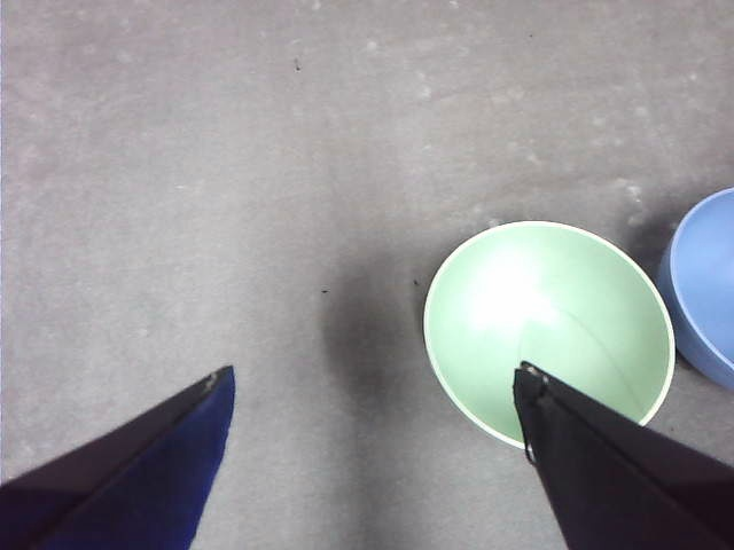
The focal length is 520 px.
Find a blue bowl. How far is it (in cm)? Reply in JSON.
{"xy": [696, 268], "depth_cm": 39.6}
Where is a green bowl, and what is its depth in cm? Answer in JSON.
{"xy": [546, 295], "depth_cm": 39.0}
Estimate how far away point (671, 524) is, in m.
0.075
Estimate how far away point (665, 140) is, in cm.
47.0
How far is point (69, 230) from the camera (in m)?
0.454
